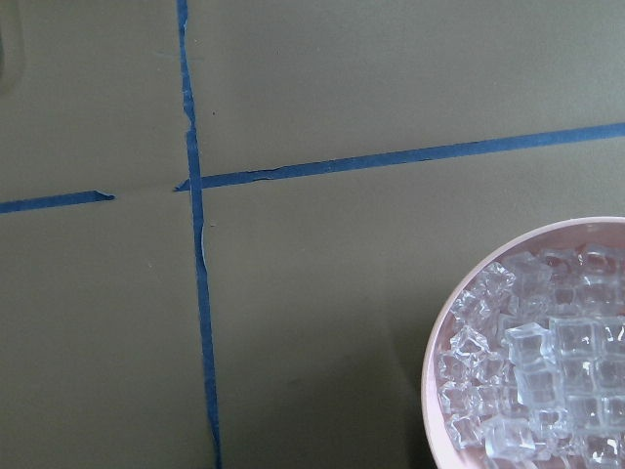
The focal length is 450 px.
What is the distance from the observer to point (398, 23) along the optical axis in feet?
1.22

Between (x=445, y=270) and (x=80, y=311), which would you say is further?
(x=80, y=311)

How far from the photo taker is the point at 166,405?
15.01 inches

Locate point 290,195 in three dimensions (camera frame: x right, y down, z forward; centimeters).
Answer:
(-1.9, -3.1, 37.6)

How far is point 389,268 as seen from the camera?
14.28 inches

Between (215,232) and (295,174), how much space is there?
0.08 meters

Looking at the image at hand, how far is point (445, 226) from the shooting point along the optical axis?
0.36m

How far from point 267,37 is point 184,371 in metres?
0.29

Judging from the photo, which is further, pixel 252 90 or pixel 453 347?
pixel 252 90

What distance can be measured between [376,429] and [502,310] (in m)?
0.14

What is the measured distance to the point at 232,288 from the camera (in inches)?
14.90

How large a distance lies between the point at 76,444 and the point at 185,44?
14.16 inches

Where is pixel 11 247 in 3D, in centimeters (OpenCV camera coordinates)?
(-27.3, 1.3, 40.6)

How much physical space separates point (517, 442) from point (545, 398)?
0.03 meters

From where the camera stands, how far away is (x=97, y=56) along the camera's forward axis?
40.4 cm

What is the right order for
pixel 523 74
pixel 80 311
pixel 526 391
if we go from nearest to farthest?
pixel 526 391 < pixel 523 74 < pixel 80 311

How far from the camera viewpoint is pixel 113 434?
386 millimetres

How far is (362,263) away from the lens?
1.200 feet

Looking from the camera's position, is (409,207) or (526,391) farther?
(409,207)

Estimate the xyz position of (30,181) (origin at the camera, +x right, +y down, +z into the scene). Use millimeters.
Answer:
(-255, -47, 406)

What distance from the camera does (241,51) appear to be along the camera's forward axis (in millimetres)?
387

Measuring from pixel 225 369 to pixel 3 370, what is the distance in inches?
8.09

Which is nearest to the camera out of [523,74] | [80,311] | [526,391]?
[526,391]
